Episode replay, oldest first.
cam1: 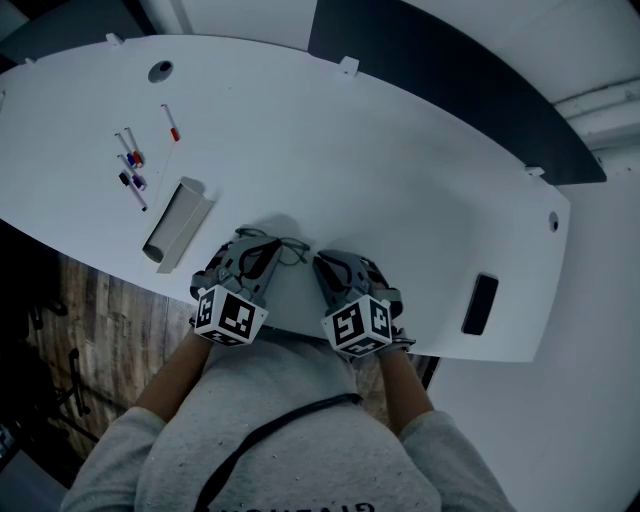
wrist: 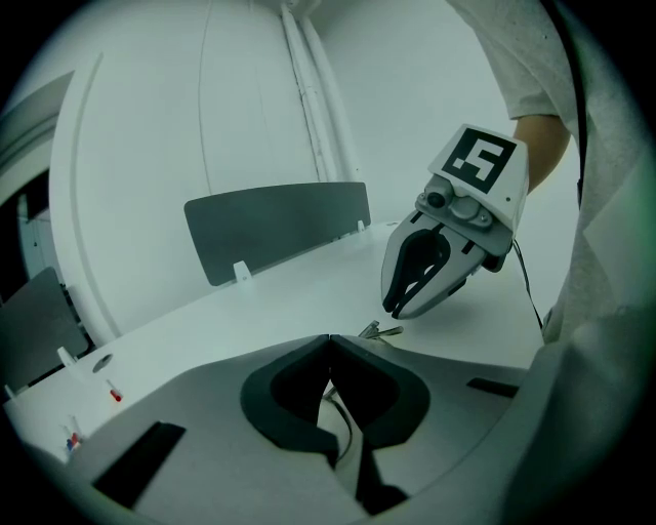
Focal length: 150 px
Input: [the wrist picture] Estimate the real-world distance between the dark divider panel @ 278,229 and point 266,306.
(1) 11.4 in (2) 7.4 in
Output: (1)
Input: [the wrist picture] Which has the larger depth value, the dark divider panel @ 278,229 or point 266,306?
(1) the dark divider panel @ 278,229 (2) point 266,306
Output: (1)
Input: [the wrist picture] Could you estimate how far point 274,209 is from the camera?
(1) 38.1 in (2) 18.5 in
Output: (2)
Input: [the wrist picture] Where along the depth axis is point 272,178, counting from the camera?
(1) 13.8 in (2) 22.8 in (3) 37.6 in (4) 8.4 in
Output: (2)
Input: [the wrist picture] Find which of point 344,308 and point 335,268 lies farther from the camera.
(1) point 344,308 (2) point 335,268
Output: (2)
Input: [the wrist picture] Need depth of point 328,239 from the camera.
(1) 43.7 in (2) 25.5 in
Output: (2)
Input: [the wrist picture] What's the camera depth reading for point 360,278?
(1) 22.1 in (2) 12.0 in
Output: (2)
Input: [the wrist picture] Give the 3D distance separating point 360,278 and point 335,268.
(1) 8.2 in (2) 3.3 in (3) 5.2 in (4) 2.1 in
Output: (2)
